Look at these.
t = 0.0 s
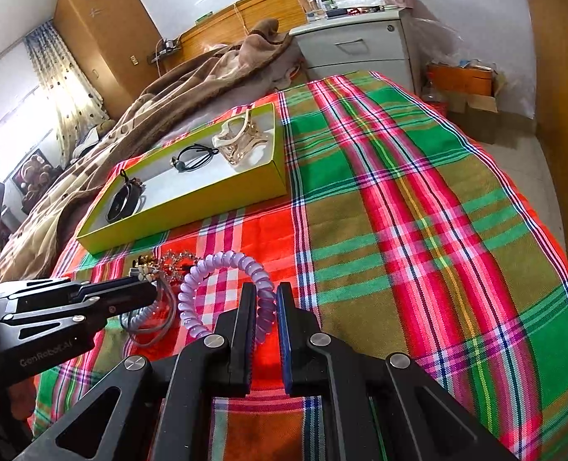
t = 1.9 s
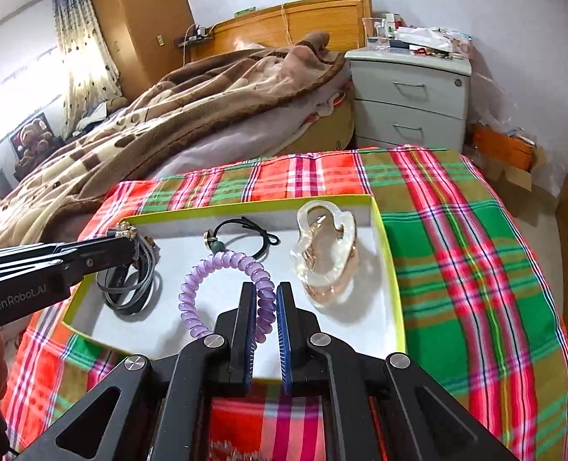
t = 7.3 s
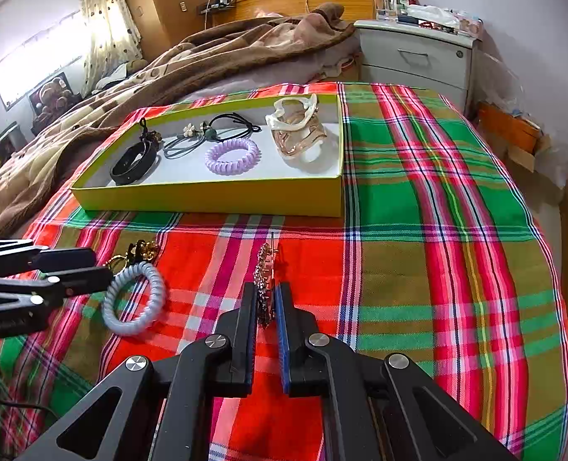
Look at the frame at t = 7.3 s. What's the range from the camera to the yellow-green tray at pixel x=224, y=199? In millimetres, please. Roughly 174 mm.
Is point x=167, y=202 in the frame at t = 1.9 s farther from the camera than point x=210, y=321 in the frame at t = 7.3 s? Yes.
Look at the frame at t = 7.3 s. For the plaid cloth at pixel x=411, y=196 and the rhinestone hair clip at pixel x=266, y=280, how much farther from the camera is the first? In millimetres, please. Roughly 35 mm.
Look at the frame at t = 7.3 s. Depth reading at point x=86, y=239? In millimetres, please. Roughly 193 mm.
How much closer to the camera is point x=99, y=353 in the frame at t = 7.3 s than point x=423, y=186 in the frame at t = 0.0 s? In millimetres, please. 46 mm.
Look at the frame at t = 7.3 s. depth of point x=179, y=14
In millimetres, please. Roughly 1302 mm.
